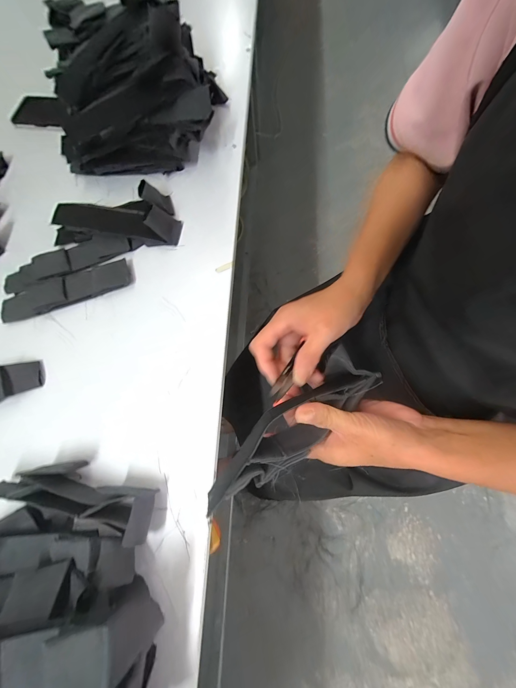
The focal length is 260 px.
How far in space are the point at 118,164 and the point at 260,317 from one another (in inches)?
31.49

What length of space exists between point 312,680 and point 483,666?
53.8 centimetres

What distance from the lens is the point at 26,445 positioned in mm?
344

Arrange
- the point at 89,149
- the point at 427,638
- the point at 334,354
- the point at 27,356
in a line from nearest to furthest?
the point at 334,354
the point at 27,356
the point at 89,149
the point at 427,638

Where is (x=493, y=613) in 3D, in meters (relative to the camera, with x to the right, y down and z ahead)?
(0.808, 0.924, 0.902)

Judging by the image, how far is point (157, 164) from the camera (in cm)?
45.3

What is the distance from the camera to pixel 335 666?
87.6 cm

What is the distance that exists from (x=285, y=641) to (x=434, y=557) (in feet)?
1.917

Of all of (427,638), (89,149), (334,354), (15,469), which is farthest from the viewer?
(427,638)

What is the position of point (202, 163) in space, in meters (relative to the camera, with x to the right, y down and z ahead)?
(-0.095, -0.310, 0.452)

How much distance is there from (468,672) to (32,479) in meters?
1.468

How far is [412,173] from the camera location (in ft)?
0.898

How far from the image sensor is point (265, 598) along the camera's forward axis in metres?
0.902

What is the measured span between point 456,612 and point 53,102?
73.48 inches

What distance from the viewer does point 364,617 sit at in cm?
89.5

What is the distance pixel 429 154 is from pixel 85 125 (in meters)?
0.468

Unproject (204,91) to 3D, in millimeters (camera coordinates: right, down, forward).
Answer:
(-79, -373, 388)

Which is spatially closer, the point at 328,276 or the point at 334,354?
the point at 334,354

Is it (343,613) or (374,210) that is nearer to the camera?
(374,210)

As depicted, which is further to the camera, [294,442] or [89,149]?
[89,149]

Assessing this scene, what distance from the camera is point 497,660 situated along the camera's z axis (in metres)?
0.835

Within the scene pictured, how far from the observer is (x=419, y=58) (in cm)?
177.5

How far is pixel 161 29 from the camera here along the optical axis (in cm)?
34.4
